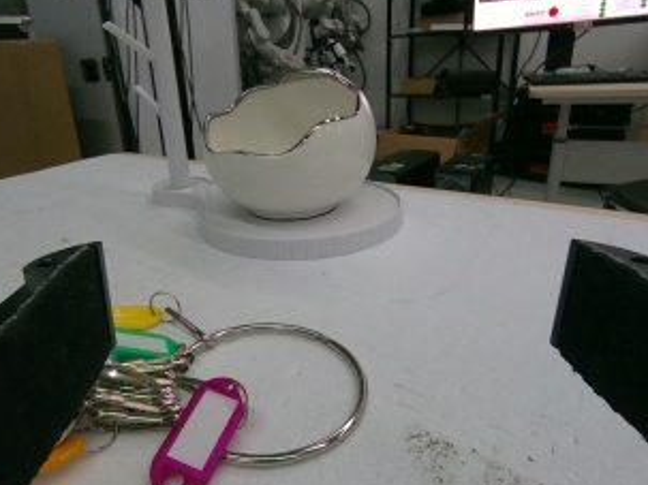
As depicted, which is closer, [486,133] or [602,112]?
[602,112]

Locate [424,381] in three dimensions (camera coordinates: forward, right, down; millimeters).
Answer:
(201, 42, 59)

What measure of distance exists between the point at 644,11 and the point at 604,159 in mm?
454

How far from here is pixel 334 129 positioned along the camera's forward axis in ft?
1.024

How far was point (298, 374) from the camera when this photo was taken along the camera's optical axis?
20.6 cm

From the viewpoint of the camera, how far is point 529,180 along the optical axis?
2599mm

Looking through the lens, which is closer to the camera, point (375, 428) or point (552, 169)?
point (375, 428)

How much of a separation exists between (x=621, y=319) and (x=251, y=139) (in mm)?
352

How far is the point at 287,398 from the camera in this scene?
193mm

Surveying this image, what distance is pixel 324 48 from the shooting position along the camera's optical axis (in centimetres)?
324.6

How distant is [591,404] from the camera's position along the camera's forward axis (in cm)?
18.7

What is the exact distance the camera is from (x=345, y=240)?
1.056 feet

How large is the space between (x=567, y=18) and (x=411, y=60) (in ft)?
6.661

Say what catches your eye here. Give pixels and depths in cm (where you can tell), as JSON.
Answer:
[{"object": "ring", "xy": [285, 383]}, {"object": "magenta tag", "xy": [197, 432], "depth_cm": 16.4}]

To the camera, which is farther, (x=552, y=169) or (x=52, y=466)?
(x=552, y=169)

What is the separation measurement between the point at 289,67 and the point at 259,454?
319.0cm

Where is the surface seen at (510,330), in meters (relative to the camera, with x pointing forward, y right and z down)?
(0.235, 0.090, 0.043)

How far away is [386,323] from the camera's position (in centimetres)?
24.4
